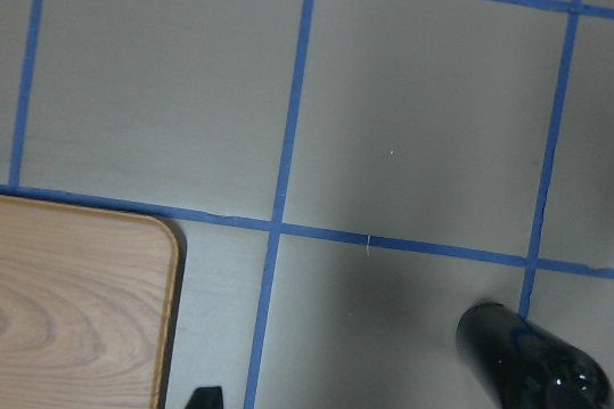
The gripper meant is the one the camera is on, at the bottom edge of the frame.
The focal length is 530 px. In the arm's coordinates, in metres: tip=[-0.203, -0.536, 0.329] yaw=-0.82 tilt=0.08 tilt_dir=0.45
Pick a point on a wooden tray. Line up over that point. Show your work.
Wooden tray: at (75, 285)
Spot straight below the gripper: (345, 259)
Gap right in the image ≈ -0.248 m
Gap up in the image ≈ -0.019 m
Image right, in the arm's axes = (cos(yaw), sin(yaw)) = (cos(-0.82), sin(-0.82)) = (0.682, -0.731)
Image up, in the arm's axes = (-sin(yaw), cos(yaw)) = (0.731, 0.682)
Move = gap right · image right + gap up · image up = -0.248 · (0.682, -0.731) + (-0.019) · (0.731, 0.682) = (-0.183, 0.168) m
New position = tip + move = (-0.203, -0.536) + (-0.183, 0.168) = (-0.386, -0.368) m
Length of the move = √((-0.183)² + 0.168²) = 0.248 m
Lined up before moving (within 0.02 m)? 0.248 ≥ 0.02, so no
